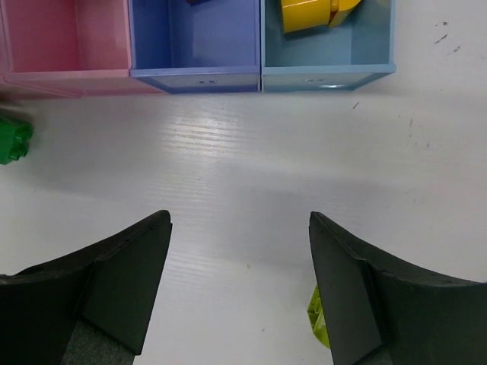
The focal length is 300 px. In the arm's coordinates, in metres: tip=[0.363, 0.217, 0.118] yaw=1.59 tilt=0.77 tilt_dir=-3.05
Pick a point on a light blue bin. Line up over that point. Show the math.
Light blue bin: at (344, 57)
Spot straight below the gripper: (252, 190)
Error right in the image: about 0.072 m
Error up in the image: about 0.106 m
Image right, in the arm's axes = (cos(yaw), sin(yaw)) = (cos(1.59), sin(1.59)) = (-0.019, 1.000)
Image up, in the arm's axes = (-sin(yaw), cos(yaw)) = (-1.000, -0.019)
Move = error right * image right + error up * image up = 0.072 * (-0.019, 1.000) + 0.106 * (-1.000, -0.019) = (-0.107, 0.070) m
Goal = tip + move = (0.363, 0.217) + (-0.107, 0.070) = (0.256, 0.287) m
Length of the move = sqrt((-0.107)^2 + 0.070^2) = 0.128 m
Lined up before moving (within 0.02 m)? 0.128 >= 0.02, so no
